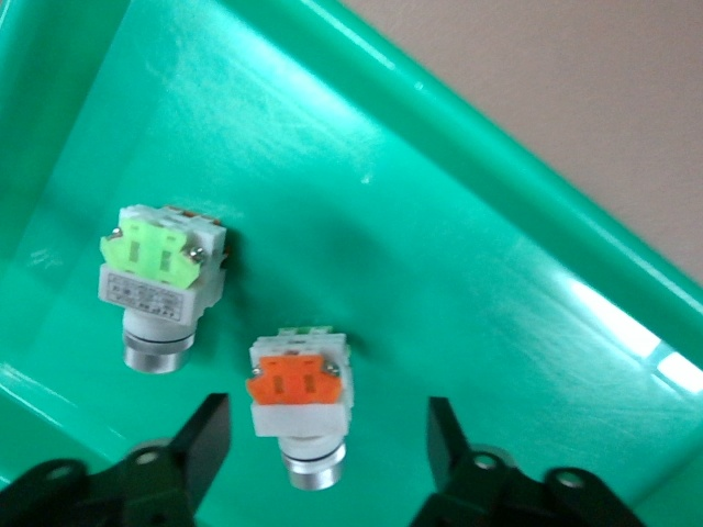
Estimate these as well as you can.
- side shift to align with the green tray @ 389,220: right: 2.4 cm
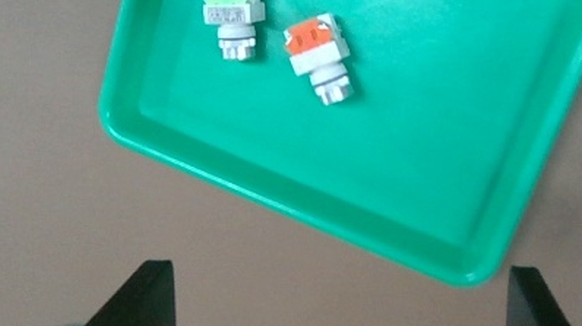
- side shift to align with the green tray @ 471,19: right: 7.7 cm
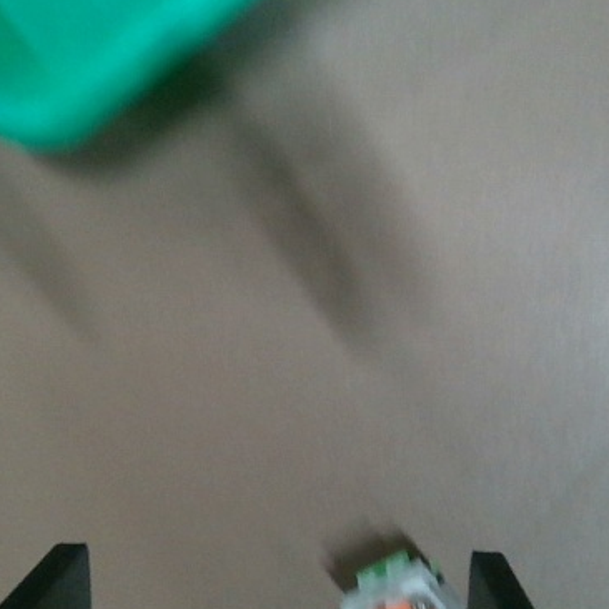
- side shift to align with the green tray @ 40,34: left: 7.5 cm
